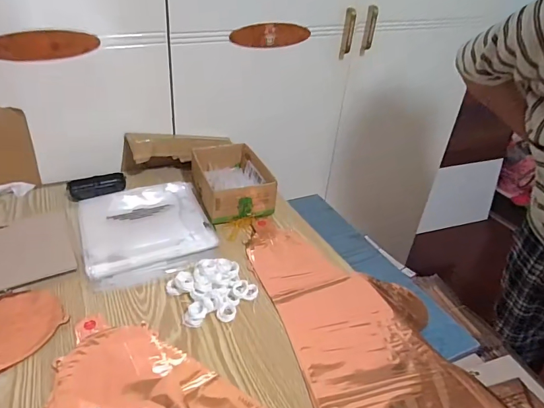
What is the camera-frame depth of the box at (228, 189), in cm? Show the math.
Edges: (193, 184), (277, 184)
True span across the view ≈ 16.5 cm
Span in pixels = 277 - 193 = 84 px
Focal length ≈ 380 px
Depth = focal length · true span / span in pixels = 380 · 16.5 / 84 = 74.6 cm
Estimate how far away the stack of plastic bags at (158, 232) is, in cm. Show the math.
Edges: (83, 259), (213, 229)
True span across the view ≈ 23.7 cm
Span in pixels = √((213 - 83)² + (259 - 229)²) = 133 px
Depth = focal length · true span / span in pixels = 380 · 23.7 / 133 = 67.7 cm
